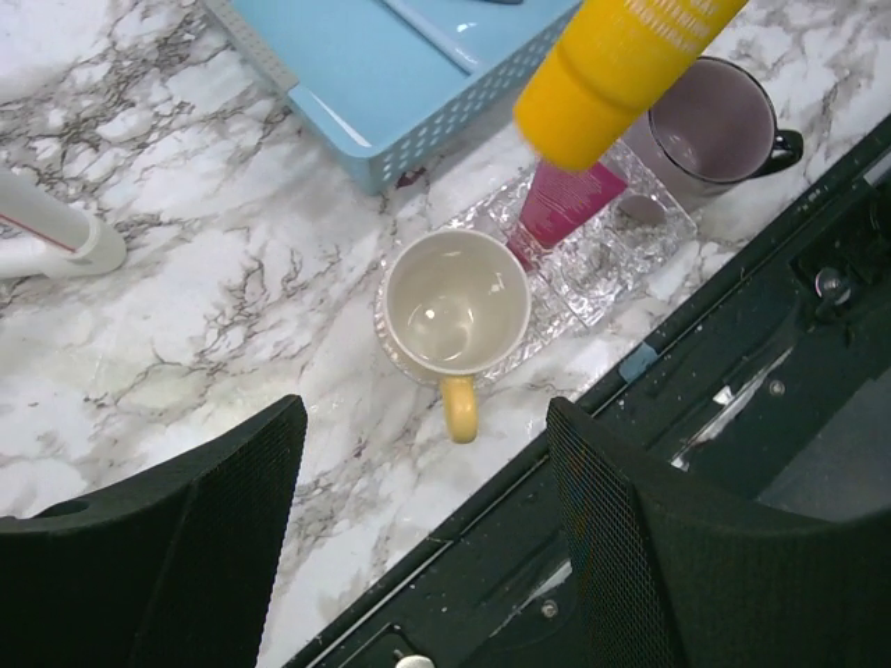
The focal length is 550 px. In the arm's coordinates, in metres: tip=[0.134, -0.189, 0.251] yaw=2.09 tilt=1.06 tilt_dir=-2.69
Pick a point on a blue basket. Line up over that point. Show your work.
Blue basket: at (369, 84)
Going straight down, the gripper lands at: (402, 431)
Offset right in the image ≈ -0.029 m
Offset up in the image ≈ 0.263 m
Image right, in the arm's axes = (cos(yaw), sin(yaw)) = (cos(2.09), sin(2.09)) = (-0.496, 0.868)
Image up, in the arm's axes = (-sin(yaw), cos(yaw)) = (-0.868, -0.496)
Move = offset right · image right + offset up · image up = -0.029 · (-0.496, 0.868) + 0.263 · (-0.868, -0.496) = (-0.214, -0.156) m
Goal = tip + move = (0.134, -0.189) + (-0.214, -0.156) = (-0.080, -0.345) m
Length of the move = √((-0.214)² + (-0.156)²) = 0.265 m
Lined up to begin with (within 0.02 m)? 0.265 ≥ 0.02, so no
